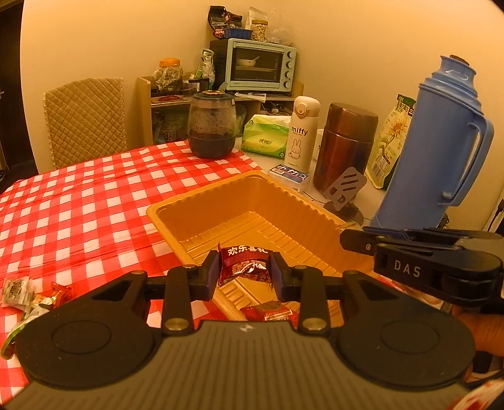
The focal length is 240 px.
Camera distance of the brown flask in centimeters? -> 43
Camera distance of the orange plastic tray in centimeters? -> 38
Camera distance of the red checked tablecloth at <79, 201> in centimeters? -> 40
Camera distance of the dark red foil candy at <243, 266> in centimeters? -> 14
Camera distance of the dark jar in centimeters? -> 54
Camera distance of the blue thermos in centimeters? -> 25
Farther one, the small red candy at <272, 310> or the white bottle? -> white bottle
